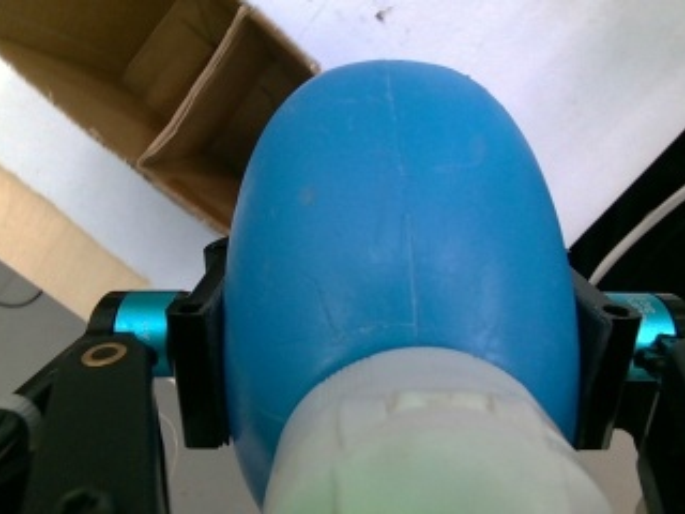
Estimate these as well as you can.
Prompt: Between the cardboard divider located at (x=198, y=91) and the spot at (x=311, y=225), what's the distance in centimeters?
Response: ~18 cm

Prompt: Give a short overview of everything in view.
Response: A black gripper with teal metallic parts is holding a smooth, scuffed blue object with a whitish, translucent cap. Behind it, an open cardboard box with a divider sits at the upper left on a whitish surface. A pale cable runs across a dark area at the right.

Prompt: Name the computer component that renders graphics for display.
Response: The GPU (graphics processing unit)

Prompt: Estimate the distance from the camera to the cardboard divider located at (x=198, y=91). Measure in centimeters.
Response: ~23 cm

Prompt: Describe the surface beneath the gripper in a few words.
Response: A whitish surface

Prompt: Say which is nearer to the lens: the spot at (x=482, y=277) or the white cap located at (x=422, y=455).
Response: the white cap located at (x=422, y=455)

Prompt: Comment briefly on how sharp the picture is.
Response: Slightly soft, low resolution

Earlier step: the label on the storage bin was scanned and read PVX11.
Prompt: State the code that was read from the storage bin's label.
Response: PVX11

